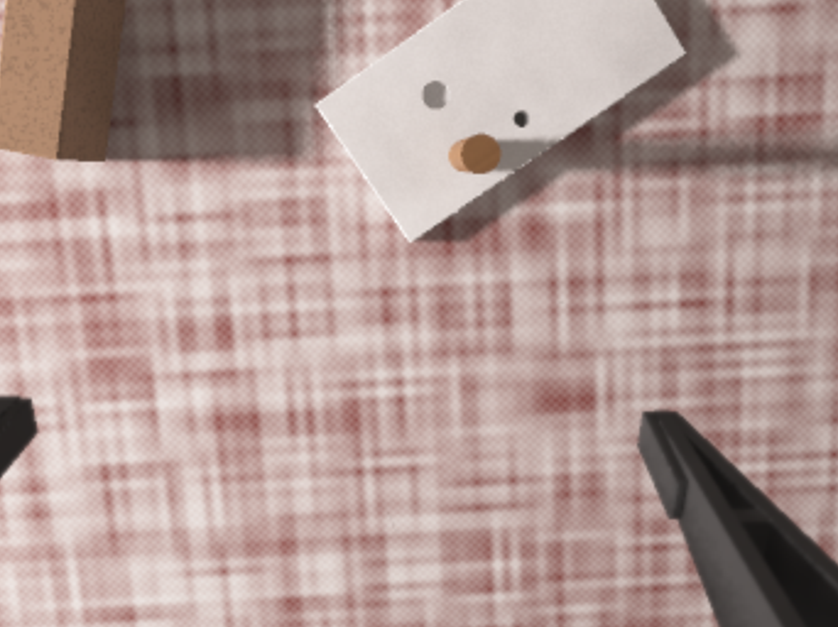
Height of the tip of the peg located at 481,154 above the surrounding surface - 5.0 cm
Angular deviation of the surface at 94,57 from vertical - 0 deg
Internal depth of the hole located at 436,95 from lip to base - 0.3 cm
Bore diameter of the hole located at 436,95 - 0.8 cm
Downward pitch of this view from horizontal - 79 deg
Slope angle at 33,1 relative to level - 0 deg
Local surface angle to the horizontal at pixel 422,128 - 0 deg
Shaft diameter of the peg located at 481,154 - 0.9 cm
